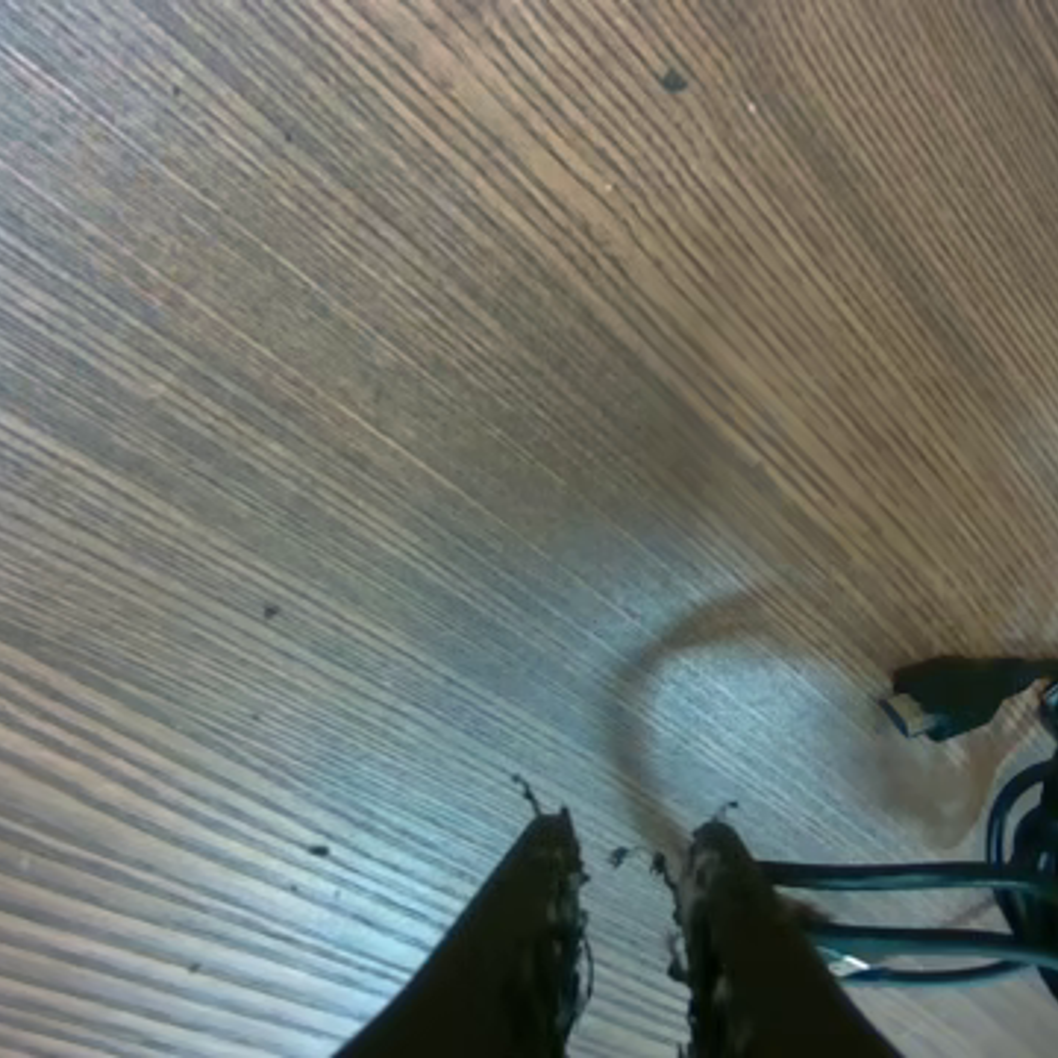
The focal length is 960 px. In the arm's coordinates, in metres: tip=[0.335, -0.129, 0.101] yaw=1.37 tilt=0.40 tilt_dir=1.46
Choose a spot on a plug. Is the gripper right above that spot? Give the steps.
Plug: pixel (962, 697)
Going straight down, the gripper lands at: (417, 481)
Gap right in the image ≈ 0.153 m
Gap up in the image ≈ -0.090 m
Image right, in the arm's axes = (cos(yaw), sin(yaw)) = (cos(1.37), sin(1.37)) = (0.199, 0.980)
Image up, in the arm's axes = (-sin(yaw), cos(yaw)) = (-0.980, 0.199)
Move = gap right * image right + gap up * image up = 0.153 * (0.199, 0.980) + (-0.090) * (-0.980, 0.199) = (0.119, 0.132) m
Target = tip + move = (0.335, -0.129) + (0.119, 0.132) = (0.454, 0.003) m
Length of the move = sqrt(0.119^2 + 0.132^2) = 0.178 m
Lined up (within 0.02 m)? 0.178 >= 0.02, so no
